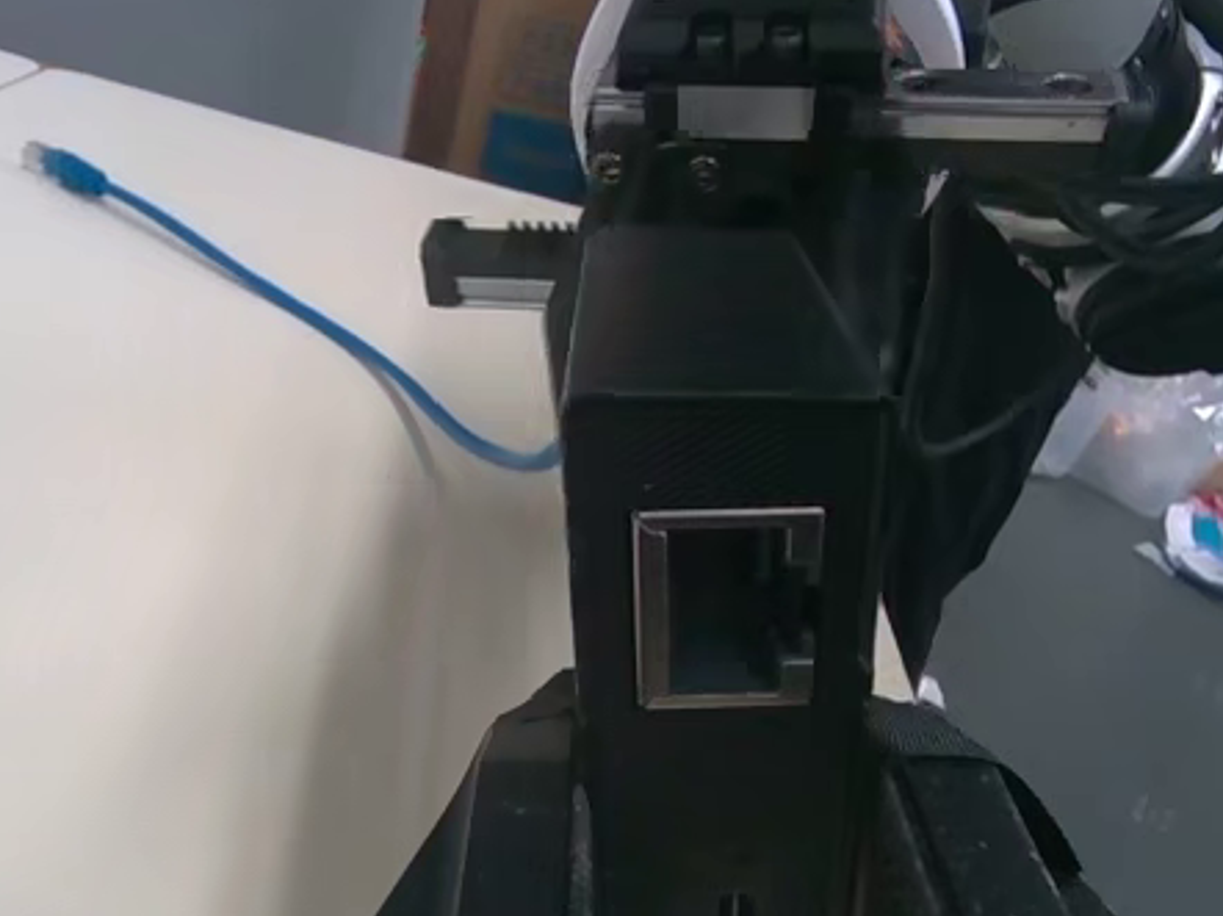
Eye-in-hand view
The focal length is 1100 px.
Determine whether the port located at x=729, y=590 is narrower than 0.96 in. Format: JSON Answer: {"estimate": true}
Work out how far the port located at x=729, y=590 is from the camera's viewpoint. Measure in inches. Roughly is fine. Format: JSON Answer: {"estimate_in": 3}
